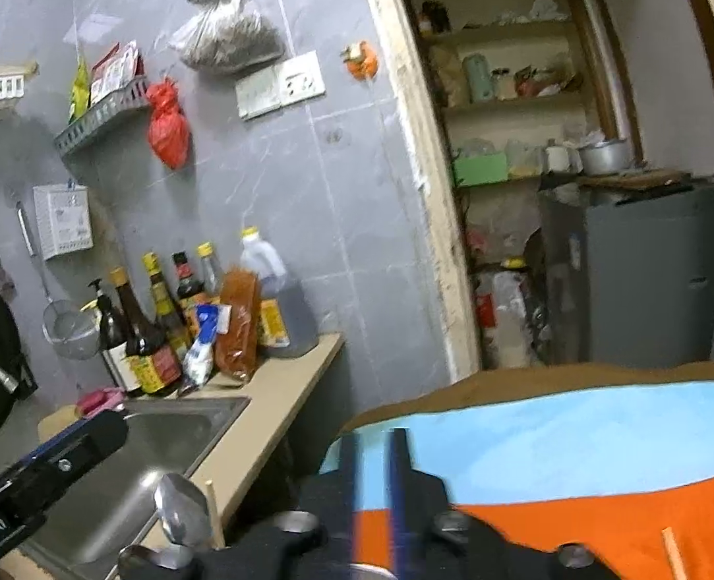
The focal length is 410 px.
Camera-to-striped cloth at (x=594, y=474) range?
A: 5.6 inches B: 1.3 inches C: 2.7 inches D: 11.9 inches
D
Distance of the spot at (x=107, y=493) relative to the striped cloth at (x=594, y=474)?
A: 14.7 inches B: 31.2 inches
B
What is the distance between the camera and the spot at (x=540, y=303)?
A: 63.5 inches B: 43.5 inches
A
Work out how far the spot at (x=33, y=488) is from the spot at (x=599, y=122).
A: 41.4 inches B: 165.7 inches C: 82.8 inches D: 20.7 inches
C
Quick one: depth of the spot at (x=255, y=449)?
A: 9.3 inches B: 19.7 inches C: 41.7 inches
B
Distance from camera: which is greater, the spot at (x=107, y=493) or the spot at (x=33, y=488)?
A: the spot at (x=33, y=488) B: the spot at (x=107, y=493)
B
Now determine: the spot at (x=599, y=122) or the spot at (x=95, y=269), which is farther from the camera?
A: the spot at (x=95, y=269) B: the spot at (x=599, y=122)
B
